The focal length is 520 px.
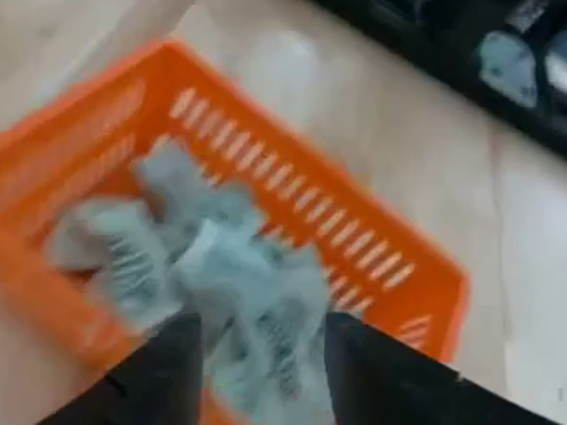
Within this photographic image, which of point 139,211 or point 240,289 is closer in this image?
point 240,289

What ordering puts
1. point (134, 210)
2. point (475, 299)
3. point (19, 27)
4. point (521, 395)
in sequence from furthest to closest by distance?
point (475, 299)
point (521, 395)
point (19, 27)
point (134, 210)

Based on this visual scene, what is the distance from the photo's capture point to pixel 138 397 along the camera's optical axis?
0.210 feet

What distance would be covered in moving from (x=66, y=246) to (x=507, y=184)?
1.009ft

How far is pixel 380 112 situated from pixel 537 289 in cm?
14.4

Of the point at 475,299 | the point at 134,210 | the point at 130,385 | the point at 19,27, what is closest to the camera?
the point at 130,385

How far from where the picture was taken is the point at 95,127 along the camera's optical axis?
0.172 metres

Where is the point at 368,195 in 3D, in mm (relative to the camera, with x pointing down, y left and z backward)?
(-6, -31, -202)

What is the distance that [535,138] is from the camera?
43.6cm

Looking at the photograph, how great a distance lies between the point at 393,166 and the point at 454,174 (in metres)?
0.052

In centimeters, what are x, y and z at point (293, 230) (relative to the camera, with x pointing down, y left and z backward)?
(0.8, -0.3, -21.2)

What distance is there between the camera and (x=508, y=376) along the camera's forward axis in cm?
27.1

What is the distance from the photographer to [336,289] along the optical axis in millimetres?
218

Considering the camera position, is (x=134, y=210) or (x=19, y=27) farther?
(x=19, y=27)

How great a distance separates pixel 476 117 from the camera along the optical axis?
41.3 cm

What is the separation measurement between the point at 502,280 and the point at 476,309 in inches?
1.45

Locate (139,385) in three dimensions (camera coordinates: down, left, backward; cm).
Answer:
(2.4, 2.0, -6.7)

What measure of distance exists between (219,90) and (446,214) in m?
0.179

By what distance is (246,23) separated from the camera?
33.5 cm

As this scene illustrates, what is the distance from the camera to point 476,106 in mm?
422

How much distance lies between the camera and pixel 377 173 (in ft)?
1.027

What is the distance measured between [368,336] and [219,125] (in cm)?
13.1
